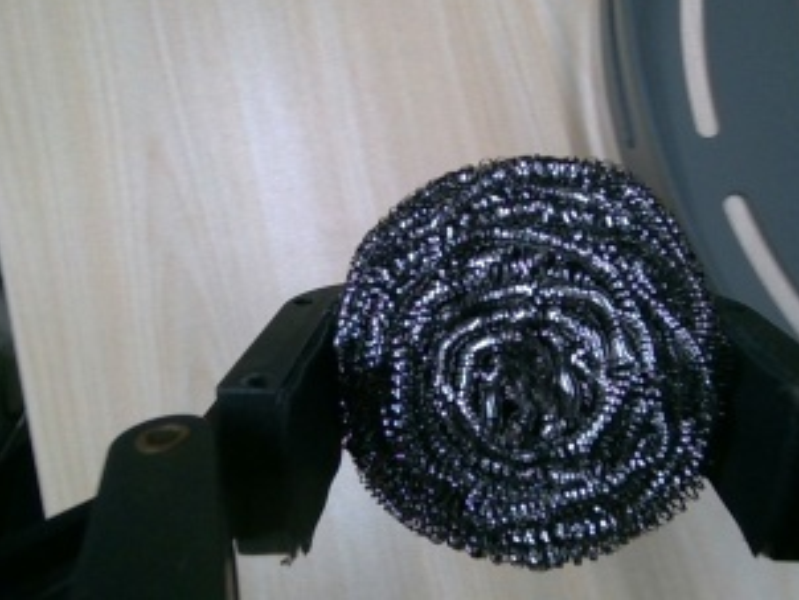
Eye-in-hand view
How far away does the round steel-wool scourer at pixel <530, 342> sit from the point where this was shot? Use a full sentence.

The round steel-wool scourer at pixel <530, 342> appears at a camera distance of 66 mm.

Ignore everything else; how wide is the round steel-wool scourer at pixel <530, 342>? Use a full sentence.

To fit around the round steel-wool scourer at pixel <530, 342>, the fingers should spread 49 mm.

